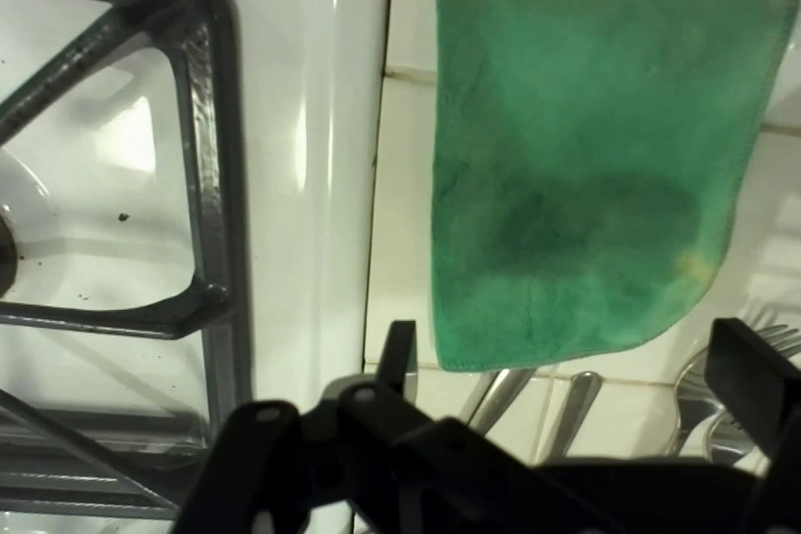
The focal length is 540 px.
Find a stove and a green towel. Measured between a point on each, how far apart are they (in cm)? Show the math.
Stove: at (182, 119), depth ≈ 17.7 cm
Green towel: at (604, 93), depth ≈ 17.0 cm
Offset across the image ≈ 13.5 cm
Depth offset = 17.7 - 17.0 = 0.7 cm
Distance = sqrt(offset across the image^2 + depth offset^2) = sqrt(13.5^2 + 0.7^2) = 13.5 cm
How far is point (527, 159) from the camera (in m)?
0.18
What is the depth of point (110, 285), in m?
0.24
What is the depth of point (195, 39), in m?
0.16
